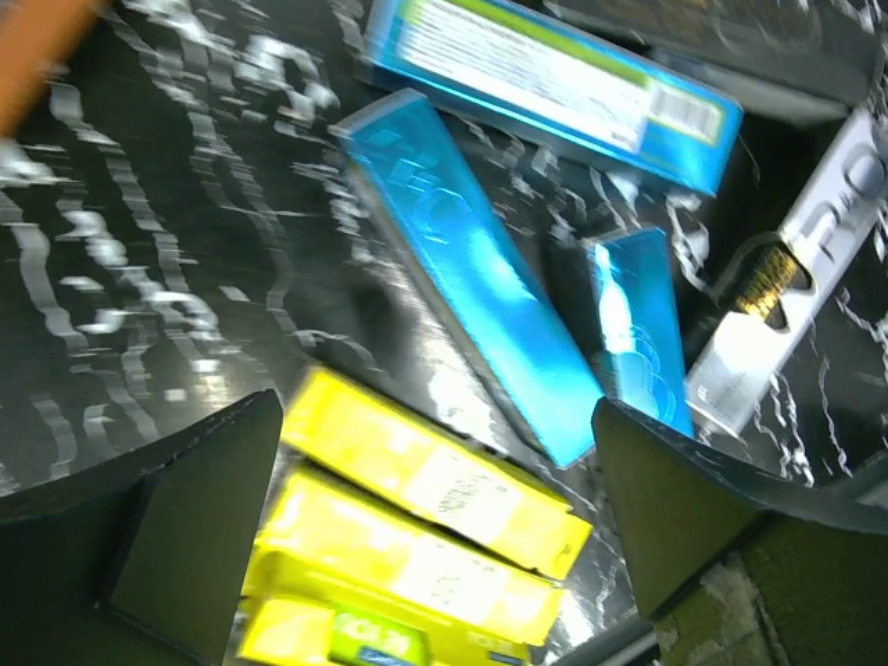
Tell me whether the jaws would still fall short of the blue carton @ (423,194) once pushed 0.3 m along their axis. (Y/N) N.
